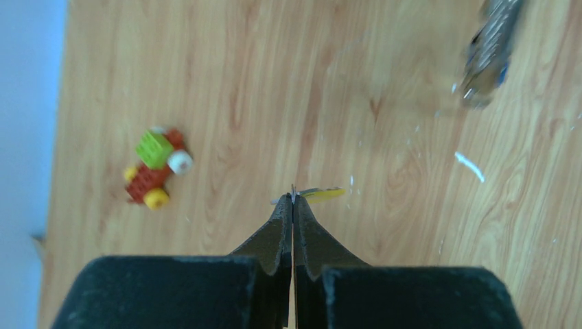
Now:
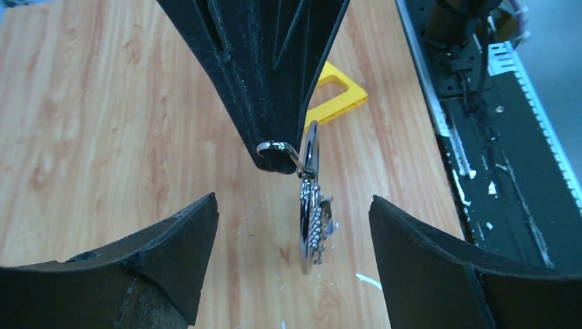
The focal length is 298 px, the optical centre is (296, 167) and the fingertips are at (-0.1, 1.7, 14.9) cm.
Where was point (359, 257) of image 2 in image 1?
[468, 134]
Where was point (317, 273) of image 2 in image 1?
[406, 138]
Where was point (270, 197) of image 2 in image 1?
[376, 32]
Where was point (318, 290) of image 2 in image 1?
[401, 158]
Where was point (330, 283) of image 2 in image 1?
[418, 153]
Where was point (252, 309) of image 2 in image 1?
[324, 156]
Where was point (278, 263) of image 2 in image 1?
[364, 116]
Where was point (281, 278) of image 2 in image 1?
[363, 133]
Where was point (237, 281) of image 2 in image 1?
[315, 123]
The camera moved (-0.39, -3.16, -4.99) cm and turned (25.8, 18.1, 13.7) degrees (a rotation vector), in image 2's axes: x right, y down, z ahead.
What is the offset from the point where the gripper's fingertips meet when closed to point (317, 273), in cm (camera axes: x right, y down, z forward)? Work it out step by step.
In image 1: (406, 138)
Lens distortion: small, but there's too little parallax to triangulate reliably
Depth by eye ≈ 33.5 cm
Right of the camera = (x − centre x) × depth / focal length = (317 − 296) × 33.5 / 298 = 2.4 cm
Down from the camera = (y − centre y) × depth / focal length = (273 − 167) × 33.5 / 298 = 11.9 cm
From the fingertips = (right, down, depth) − fingertips = (2.4, 11.9, 33.5) − (-0.1, 1.7, 14.9) = (2.5, 10.2, 18.6) cm
Would closing now pinch that exact spot? no
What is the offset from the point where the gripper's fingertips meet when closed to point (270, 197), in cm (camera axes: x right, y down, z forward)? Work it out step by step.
In image 1: (376, 32)
Lens distortion: small, but there's too little parallax to triangulate reliably
Depth by eye ≈ 37.2 cm
Right of the camera = (x − centre x) × depth / focal length = (270 − 296) × 37.2 / 298 = -3.2 cm
Down from the camera = (y − centre y) × depth / focal length = (197 − 167) × 37.2 / 298 = 3.7 cm
From the fingertips = (right, down, depth) − fingertips = (-3.2, 3.7, 37.2) − (-0.1, 1.7, 14.9) = (-3.1, 2.0, 22.3) cm
Would closing now pinch that exact spot? no
